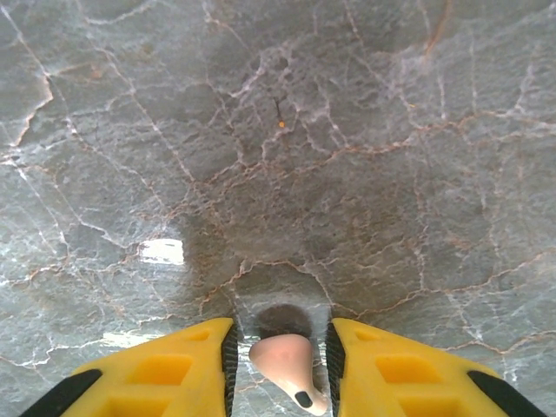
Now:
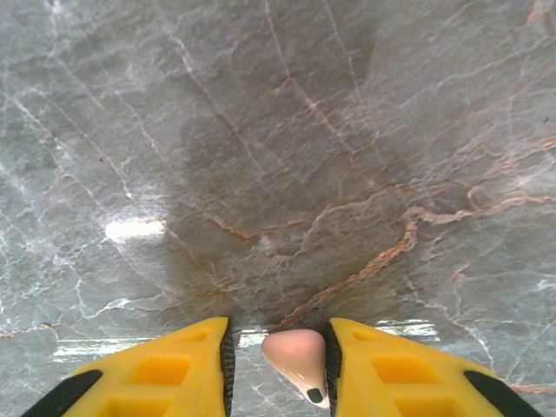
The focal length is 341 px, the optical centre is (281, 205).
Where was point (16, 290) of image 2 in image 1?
out of view
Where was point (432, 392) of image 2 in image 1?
on the gripper
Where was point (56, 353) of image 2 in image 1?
out of view
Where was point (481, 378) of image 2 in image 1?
on the gripper
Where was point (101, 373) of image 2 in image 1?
on the gripper
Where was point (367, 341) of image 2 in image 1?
on the gripper
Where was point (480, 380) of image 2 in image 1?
on the gripper
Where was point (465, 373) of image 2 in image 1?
on the gripper
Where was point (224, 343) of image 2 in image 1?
on the gripper
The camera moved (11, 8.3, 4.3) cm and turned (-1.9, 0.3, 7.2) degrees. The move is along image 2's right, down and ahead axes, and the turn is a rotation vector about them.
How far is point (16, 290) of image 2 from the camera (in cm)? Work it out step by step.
Same point in image 1: out of view, so can't triangulate
Estimated depth ≈ 8.8 cm
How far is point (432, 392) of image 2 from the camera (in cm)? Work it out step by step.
Same point in image 1: it moves with the camera, so can't triangulate
Estimated depth ≈ 5.8 cm
